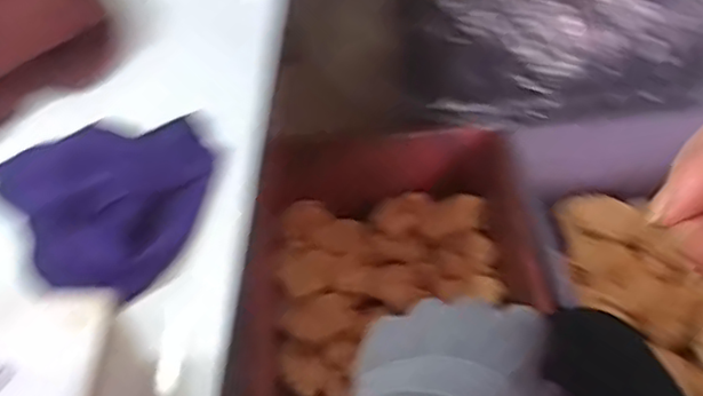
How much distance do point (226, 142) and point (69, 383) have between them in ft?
0.687

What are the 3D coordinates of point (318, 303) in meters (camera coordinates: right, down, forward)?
(-0.054, 0.169, 1.195)

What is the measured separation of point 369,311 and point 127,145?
78.5cm

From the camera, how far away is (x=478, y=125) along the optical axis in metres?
1.216

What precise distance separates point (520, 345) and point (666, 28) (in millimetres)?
924

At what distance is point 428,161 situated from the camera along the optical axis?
4.088 feet

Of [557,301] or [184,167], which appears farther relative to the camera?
[557,301]

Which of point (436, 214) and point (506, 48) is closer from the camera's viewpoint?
point (506, 48)

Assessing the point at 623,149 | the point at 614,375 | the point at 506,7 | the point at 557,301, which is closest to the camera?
the point at 614,375

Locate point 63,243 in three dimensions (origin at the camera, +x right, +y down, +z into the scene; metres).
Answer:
(-0.172, 0.027, 0.438)

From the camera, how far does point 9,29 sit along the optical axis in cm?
53.0

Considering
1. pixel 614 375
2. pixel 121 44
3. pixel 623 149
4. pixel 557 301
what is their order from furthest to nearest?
1. pixel 623 149
2. pixel 557 301
3. pixel 614 375
4. pixel 121 44

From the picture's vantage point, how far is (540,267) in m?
0.995

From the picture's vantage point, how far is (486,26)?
42.17 inches

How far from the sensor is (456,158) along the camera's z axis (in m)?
1.240

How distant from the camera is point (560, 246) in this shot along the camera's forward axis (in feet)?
4.255

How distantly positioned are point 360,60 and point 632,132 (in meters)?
0.466

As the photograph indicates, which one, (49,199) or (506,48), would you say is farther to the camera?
(506,48)

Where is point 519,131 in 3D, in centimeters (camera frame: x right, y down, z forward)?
(27.2, -11.0, 121.0)

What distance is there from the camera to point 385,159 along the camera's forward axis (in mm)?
1247

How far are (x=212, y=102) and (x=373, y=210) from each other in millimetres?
766

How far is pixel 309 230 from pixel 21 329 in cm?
91.8

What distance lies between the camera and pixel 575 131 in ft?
3.916
